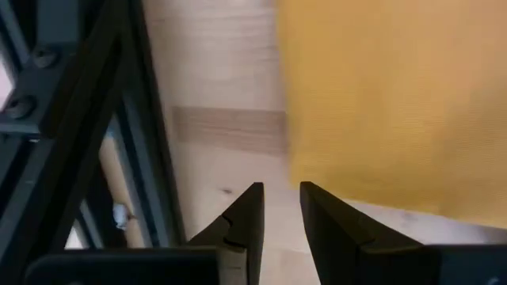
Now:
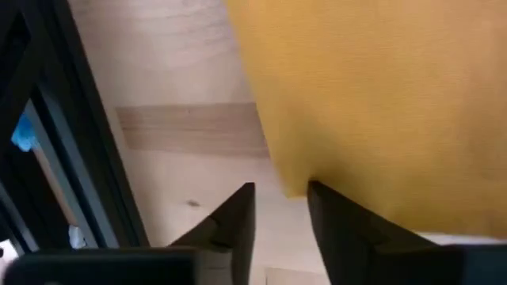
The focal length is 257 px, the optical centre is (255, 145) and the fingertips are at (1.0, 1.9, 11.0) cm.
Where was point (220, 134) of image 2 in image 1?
[256, 135]
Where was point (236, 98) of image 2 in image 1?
[274, 107]
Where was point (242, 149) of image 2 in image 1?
[270, 148]
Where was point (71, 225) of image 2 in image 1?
[116, 202]
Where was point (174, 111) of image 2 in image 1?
[221, 113]
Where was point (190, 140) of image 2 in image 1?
[231, 138]
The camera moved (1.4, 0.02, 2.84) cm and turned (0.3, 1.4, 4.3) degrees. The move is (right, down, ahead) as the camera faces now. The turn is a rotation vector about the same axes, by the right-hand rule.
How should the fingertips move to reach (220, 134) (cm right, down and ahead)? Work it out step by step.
Match in image 1: (256, 135)
Lens distortion: small
Without the rotation = (256, 135) rotated by (-0.3, -1.4, -4.3) degrees = (249, 137)
Disparity in x = 249 - 220 = 29 px
Pixels from centre = 249 - 255 = -6 px
Depth = (focal length * move right - pixels from centre * move ahead) / disparity = (257 * 1.4 - (-6) * 2.84) / 29 = (359.8 - (-17.04)) / 29 = 376.84 / 29 = 13.0 cm
Right of the camera = (x - centre x) * depth / focal length = (220 - 255) * 13.0 / 257 = -1.8 cm
Down from the camera = (y - centre y) * depth / focal length = (134 - 145) * 13.0 / 257 = -0.6 cm
Offset = (right, down, depth) - fingertips = (-1.8, -0.6, 13.0) - (1.0, 1.9, 11.0) = (-2.8, -2.5, 2.0) cm
Between the fingers? no
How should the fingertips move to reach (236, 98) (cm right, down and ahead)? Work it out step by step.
Match in image 1: (274, 107)
Lens distortion: small
Without the rotation = (274, 107) rotated by (-0.3, -1.4, -4.3) degrees = (265, 107)
Disparity in x = 265 - 236 = 29 px
Pixels from centre = 265 - 255 = 10 px
Depth = (focal length * move right - pixels from centre * move ahead) / disparity = (257 * 1.4 - 10 * 2.84) / 29 = (359.8 - 28.4) / 29 = 331.4 / 29 = 11.4 cm
Right of the camera = (x - centre x) * depth / focal length = (236 - 255) * 11.4 / 257 = -0.8 cm
Down from the camera = (y - centre y) * depth / focal length = (98 - 145) * 11.4 / 257 = -2.1 cm
Offset = (right, down, depth) - fingertips = (-0.8, -2.1, 11.4) - (1.0, 1.9, 11.0) = (-1.8, -4.0, 0.4) cm
Between the fingers? no
